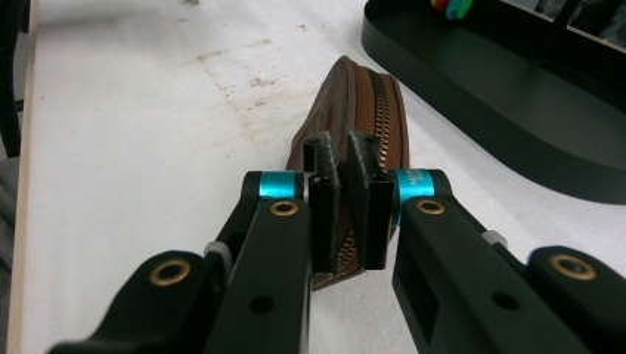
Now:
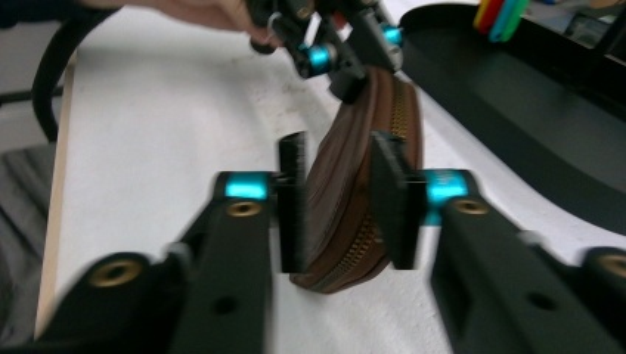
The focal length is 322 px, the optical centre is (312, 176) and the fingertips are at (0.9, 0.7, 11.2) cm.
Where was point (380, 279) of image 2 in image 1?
[358, 278]
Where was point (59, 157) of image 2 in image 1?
[23, 168]
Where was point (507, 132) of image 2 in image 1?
[472, 108]
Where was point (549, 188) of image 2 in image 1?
[518, 160]
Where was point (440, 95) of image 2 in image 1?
[406, 76]
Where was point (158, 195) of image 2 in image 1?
[128, 200]
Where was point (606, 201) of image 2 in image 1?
[569, 169]
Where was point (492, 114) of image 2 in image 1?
[455, 91]
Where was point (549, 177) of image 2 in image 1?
[517, 150]
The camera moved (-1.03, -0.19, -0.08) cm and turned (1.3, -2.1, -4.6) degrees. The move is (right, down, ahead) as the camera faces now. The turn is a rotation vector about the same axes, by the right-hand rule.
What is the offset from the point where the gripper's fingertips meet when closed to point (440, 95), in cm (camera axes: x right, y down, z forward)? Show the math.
In image 1: (406, 76)
Lens distortion: small, but the point shifts too little to triangulate reliably
Depth ≈ 26.8 cm
Right of the camera = (x − centre x) × depth ÷ focal length = (440 − 312) × 26.8 ÷ 322 = 10.7 cm
Down from the camera = (y − centre y) × depth ÷ focal length = (95 − 176) × 26.8 ÷ 322 = -6.7 cm
Offset = (right, down, depth) − fingertips = (10.7, -6.7, 26.8) − (0.9, 0.7, 11.2) = (9.8, -7.4, 15.6) cm
Between the fingers? no
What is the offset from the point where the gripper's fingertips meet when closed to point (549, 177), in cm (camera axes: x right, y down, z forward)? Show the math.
In image 1: (517, 150)
Lens distortion: small, but the point shifts too little to triangulate reliably
Depth ≈ 20.2 cm
Right of the camera ≈ 15.1 cm
Down from the camera ≈ 0.1 cm
Offset = (right, down, depth) − fingertips = (15.1, 0.1, 20.2) − (0.9, 0.7, 11.2) = (14.2, -0.6, 9.0) cm
Between the fingers? no
